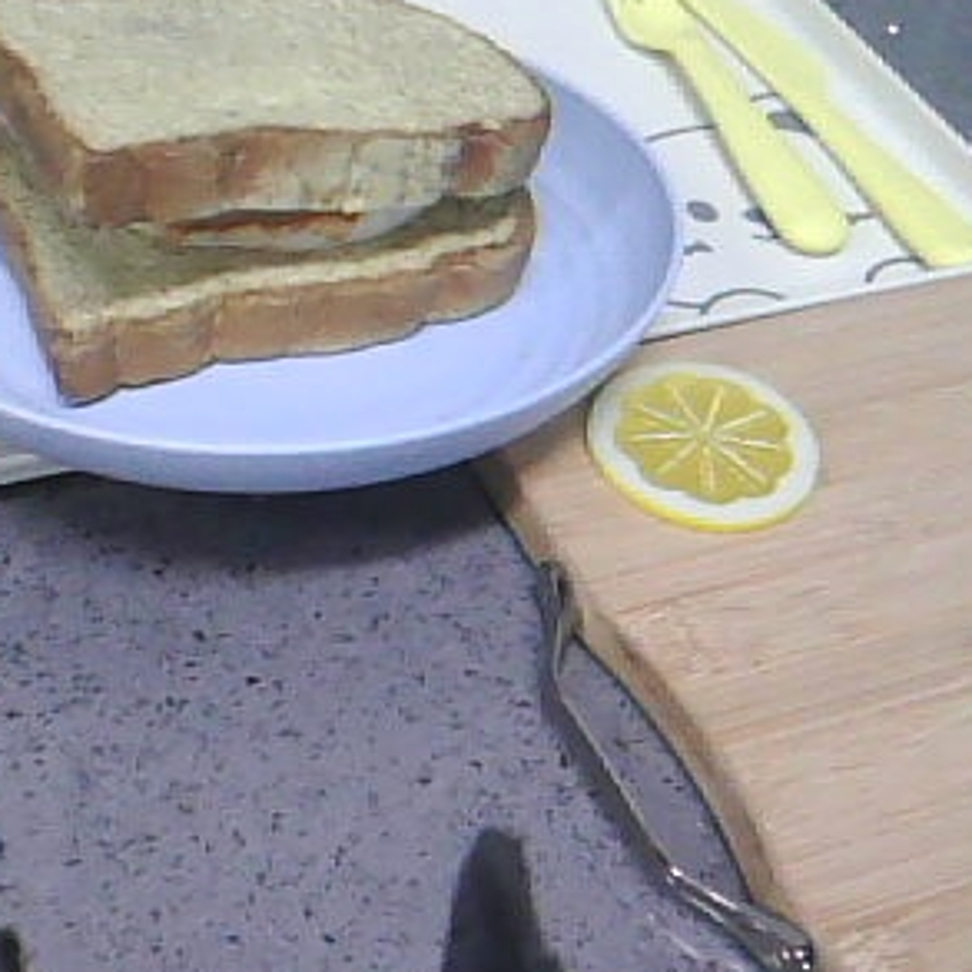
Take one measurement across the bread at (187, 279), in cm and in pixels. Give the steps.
Real size ~ 11.8 cm
Edges: (8, 255), (465, 317)
Size in the image = sqrt((465 - 8)**2 + (317 - 255)**2) = 461 px
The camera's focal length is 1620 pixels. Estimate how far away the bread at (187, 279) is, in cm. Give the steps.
Distance = focal length * real size / size in the image = 1620 * 11.8 / 461 = 41.5 cm
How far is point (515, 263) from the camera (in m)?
0.422
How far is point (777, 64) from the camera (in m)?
0.548
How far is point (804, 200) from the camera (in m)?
0.493
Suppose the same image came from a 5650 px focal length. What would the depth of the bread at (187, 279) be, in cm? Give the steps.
Distance = focal length * real size / size in the image = 5650 * 11.8 / 461 = 144.6 cm
